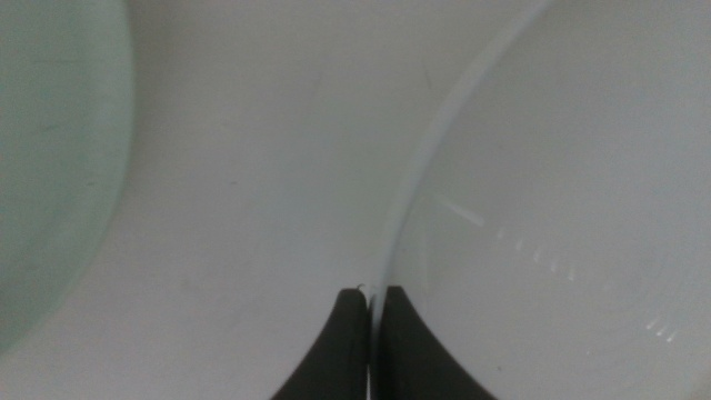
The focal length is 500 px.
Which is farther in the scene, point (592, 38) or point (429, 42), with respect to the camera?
point (429, 42)

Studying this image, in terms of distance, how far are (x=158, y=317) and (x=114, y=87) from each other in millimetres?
71

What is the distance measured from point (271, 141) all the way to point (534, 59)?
0.261ft

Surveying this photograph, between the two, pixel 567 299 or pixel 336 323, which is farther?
pixel 567 299

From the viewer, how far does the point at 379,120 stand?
16.2 centimetres

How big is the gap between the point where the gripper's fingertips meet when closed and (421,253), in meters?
0.031

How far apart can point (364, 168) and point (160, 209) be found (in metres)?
0.065

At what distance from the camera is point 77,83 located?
14.2 centimetres

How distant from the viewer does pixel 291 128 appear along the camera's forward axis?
157mm

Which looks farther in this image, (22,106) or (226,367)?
(226,367)

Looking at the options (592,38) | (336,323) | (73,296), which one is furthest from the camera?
(73,296)

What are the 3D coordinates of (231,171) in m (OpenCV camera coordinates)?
(-0.040, -0.010, 0.156)

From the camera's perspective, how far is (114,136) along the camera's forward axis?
146mm

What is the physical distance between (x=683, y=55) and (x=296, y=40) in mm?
109

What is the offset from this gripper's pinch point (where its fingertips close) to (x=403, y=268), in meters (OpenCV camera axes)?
(0.009, -0.010, 0.025)

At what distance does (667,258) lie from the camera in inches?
6.10

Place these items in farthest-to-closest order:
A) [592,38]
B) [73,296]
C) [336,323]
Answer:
[73,296] > [592,38] > [336,323]

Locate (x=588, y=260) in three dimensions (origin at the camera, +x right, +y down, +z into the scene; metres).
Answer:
(0.068, 0.017, 0.152)

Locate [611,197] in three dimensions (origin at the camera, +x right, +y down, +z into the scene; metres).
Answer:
(0.073, -0.002, 0.147)

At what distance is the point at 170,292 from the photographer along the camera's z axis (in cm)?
15.9

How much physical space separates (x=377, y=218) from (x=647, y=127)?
84mm

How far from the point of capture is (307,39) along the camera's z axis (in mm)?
152

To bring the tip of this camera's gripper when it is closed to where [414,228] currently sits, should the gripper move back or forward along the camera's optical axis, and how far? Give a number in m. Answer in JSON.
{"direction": "forward", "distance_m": 0.022}

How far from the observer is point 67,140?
0.473ft

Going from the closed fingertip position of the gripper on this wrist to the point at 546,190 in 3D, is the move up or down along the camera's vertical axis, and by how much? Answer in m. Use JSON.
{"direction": "up", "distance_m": 0.032}

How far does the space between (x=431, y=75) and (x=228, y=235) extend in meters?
0.083

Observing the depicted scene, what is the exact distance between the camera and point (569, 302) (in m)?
0.155
